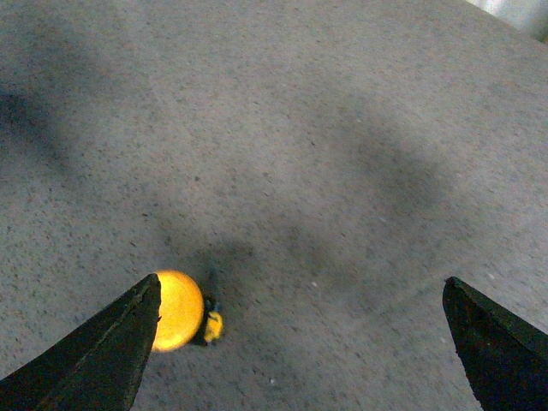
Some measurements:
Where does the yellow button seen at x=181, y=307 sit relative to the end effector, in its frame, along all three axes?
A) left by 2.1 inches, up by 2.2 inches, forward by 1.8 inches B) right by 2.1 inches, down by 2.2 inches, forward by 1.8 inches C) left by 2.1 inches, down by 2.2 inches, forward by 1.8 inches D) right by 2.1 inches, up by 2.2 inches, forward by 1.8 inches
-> C
